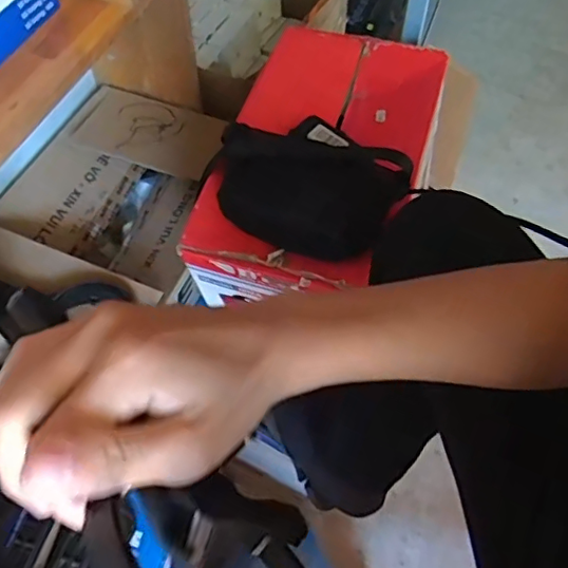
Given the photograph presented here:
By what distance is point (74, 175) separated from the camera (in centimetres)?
94.8

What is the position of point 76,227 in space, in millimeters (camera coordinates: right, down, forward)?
(-320, -93, 928)

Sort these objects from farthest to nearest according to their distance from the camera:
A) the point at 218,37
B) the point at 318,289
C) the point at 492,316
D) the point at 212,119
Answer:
1. the point at 218,37
2. the point at 212,119
3. the point at 318,289
4. the point at 492,316

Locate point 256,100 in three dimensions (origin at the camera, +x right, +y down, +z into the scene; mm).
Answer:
(-40, -265, 824)

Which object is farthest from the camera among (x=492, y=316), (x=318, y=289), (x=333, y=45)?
(x=333, y=45)

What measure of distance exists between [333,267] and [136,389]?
39.8 cm

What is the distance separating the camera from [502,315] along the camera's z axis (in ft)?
1.128

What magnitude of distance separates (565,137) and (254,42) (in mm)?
872

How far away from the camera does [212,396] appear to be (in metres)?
0.259

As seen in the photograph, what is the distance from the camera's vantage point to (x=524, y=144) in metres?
1.485

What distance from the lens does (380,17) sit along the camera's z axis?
1461 millimetres

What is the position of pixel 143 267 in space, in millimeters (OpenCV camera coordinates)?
(-206, -30, 887)

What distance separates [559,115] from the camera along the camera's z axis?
5.102 ft

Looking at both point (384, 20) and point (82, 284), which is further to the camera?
point (384, 20)

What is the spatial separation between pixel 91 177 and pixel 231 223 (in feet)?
1.327

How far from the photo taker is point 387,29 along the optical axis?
4.908 feet

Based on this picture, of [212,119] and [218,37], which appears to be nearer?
[212,119]

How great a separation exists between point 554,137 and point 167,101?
3.435 ft

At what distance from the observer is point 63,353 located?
9.91 inches

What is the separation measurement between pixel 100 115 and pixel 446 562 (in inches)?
36.00

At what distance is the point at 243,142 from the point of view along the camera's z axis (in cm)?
65.7

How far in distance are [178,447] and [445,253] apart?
29.2 centimetres
